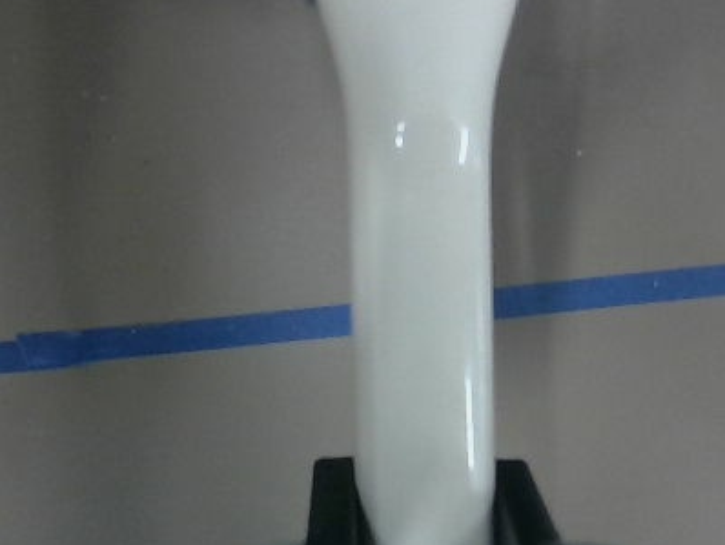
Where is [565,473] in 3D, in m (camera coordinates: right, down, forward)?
(0.063, 0.062, 0.262)

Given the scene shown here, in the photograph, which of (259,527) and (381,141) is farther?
(259,527)

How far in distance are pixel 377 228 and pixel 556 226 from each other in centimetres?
10.3

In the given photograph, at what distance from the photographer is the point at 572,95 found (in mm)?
211

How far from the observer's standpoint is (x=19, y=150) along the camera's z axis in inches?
8.10

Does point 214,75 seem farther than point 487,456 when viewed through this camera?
Yes

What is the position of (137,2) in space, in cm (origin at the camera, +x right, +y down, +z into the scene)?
(-5.1, -6.1, 19.4)

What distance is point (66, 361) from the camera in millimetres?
231

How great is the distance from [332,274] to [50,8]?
92 mm

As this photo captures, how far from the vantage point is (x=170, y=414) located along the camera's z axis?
24.1cm

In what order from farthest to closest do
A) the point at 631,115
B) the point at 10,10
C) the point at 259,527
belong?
1. the point at 259,527
2. the point at 631,115
3. the point at 10,10

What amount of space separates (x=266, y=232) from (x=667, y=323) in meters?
0.116

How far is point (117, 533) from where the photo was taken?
0.846 ft

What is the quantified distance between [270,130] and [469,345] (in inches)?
3.73

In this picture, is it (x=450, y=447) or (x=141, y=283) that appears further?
(x=141, y=283)

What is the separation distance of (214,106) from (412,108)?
8.5 centimetres

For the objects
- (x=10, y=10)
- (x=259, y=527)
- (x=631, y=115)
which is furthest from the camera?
(x=259, y=527)

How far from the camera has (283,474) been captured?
0.254 metres

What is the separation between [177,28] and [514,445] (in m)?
0.152

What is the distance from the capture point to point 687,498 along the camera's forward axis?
0.271 m

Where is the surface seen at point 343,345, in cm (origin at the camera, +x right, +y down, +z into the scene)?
(-0.5, 2.0, 23.6)

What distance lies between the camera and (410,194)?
134 millimetres

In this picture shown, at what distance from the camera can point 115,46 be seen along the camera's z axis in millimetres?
197
